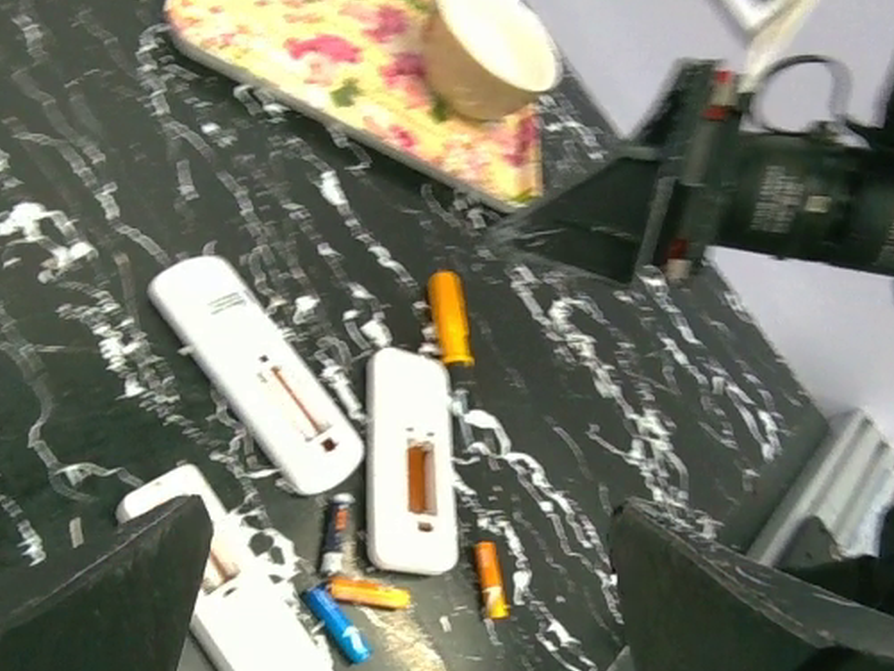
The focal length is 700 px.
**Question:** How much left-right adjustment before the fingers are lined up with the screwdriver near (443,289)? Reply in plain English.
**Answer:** Just about 0.020 m right.

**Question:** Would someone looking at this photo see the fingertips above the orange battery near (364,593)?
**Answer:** Yes.

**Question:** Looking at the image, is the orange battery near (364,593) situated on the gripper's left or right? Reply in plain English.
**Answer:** That's left.

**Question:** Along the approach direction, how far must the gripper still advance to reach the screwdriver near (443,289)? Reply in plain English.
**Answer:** 0.288 m ahead.

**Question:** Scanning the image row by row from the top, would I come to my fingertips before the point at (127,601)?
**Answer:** Yes.

